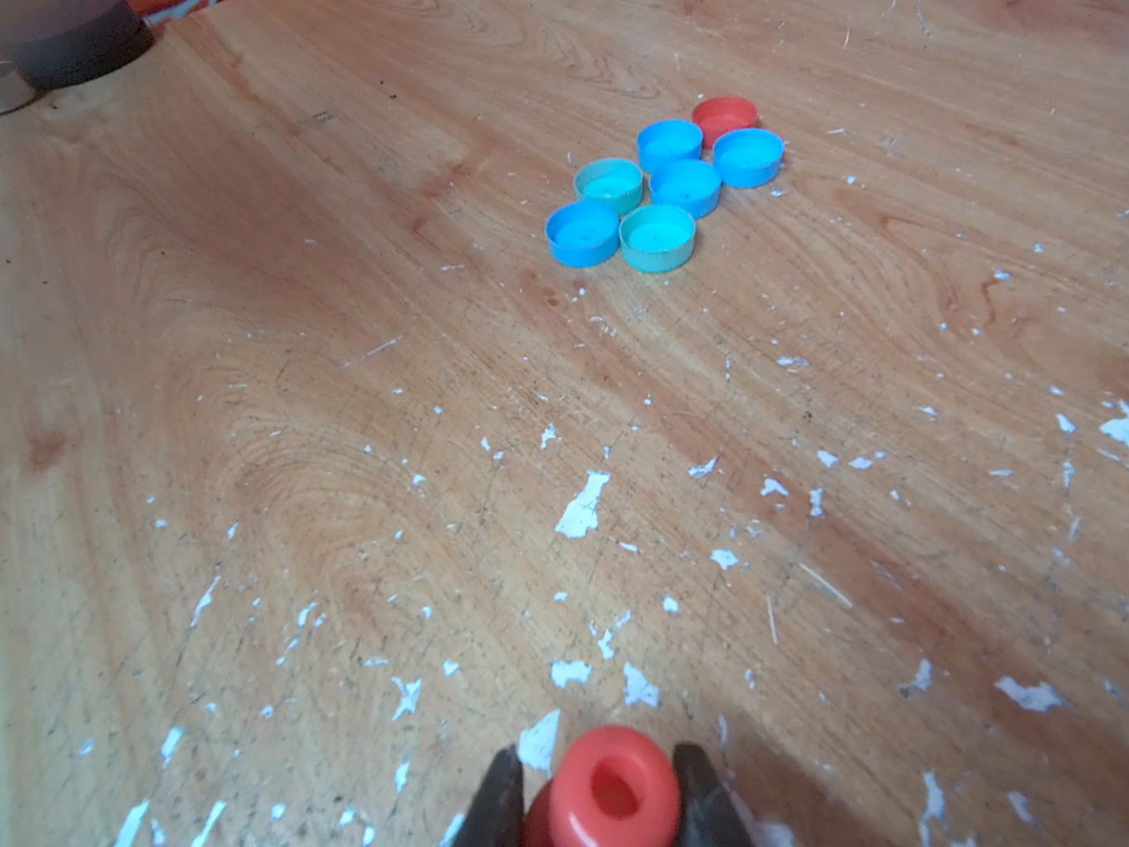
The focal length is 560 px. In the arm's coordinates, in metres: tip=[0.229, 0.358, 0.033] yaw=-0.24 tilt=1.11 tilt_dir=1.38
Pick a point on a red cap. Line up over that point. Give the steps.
Red cap: pixel (604, 814)
Going straight down, the gripper lands at: (605, 779)
Offset right in the image: about 0.001 m
Offset up in the image: about -0.006 m
Image right, in the arm's axes = (cos(yaw), sin(yaw)) = (cos(-0.24), sin(-0.24)) = (0.971, -0.238)
Image up, in the arm's axes = (-sin(yaw), cos(yaw)) = (0.238, 0.971)
Move = offset right * image right + offset up * image up = 0.001 * (0.971, -0.238) + (-0.006) * (0.238, 0.971) = (0.000, -0.006) m
Target = tip + move = (0.229, 0.358) + (0.000, -0.006) = (0.229, 0.352) m
Length of the move = sqrt(0.000^2 + (-0.006)^2) = 0.006 m
Lined up before moving (within 0.02 m)? 0.006 < 0.02, so yes
